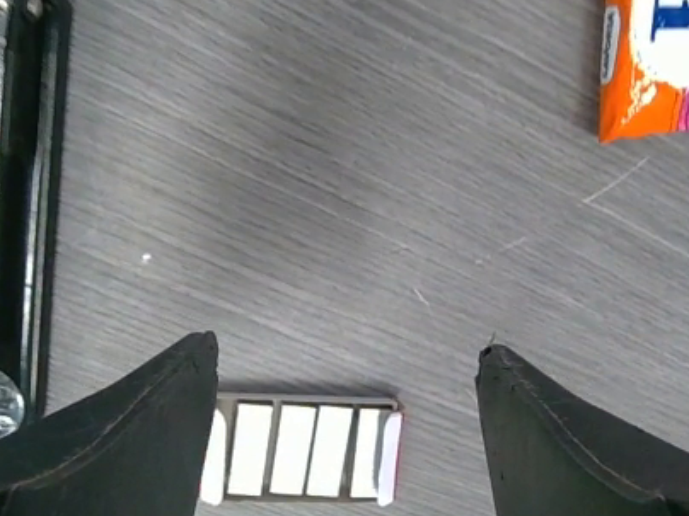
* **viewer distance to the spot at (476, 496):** 263 mm
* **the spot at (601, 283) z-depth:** 248 mm
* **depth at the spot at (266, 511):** 253 mm
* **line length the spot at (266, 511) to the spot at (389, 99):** 159 mm
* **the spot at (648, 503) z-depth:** 61 mm
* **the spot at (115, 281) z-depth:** 225 mm
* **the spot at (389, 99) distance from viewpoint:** 222 mm
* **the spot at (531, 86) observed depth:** 227 mm
